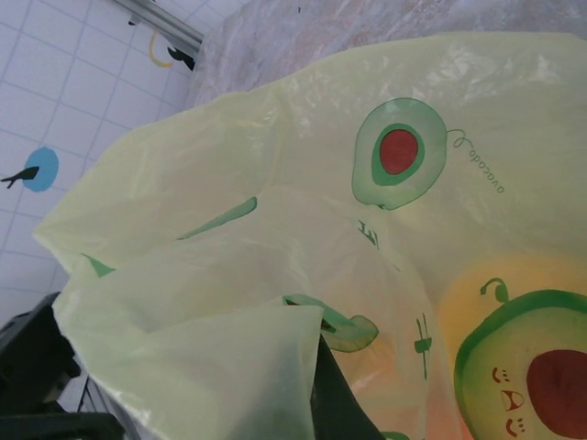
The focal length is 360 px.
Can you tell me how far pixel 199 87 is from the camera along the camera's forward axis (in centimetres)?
69.2

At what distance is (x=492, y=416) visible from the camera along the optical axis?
0.580 feet

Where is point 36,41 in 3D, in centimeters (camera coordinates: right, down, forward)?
(-46.5, -31.9, 63.3)

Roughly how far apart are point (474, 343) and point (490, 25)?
0.22 m

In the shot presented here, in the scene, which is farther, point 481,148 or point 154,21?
point 154,21

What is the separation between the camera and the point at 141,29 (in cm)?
74.1

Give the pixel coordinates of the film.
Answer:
(276,276)

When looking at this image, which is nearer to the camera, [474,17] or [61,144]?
[474,17]

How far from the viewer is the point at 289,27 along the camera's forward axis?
0.48m

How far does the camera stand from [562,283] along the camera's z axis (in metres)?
0.17

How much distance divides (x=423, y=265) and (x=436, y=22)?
0.21 metres

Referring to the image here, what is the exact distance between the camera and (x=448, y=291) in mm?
211

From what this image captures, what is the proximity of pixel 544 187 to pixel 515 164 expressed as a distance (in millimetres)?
20

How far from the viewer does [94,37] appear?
0.69 metres

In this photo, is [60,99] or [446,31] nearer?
[446,31]

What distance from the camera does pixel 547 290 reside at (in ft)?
0.58

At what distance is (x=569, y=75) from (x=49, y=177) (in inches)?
30.33

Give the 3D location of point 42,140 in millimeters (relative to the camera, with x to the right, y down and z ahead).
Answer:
(-467, -146, 651)
